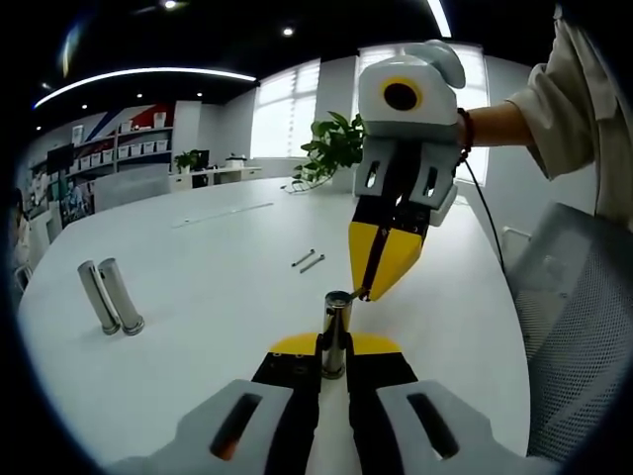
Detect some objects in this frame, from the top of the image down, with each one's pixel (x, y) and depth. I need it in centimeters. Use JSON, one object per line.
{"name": "green potted plant", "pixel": [335, 144], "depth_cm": 79.0}
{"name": "green potted plant", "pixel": [184, 161], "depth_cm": 242.6}
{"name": "white desk", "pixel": [178, 182], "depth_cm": 208.8}

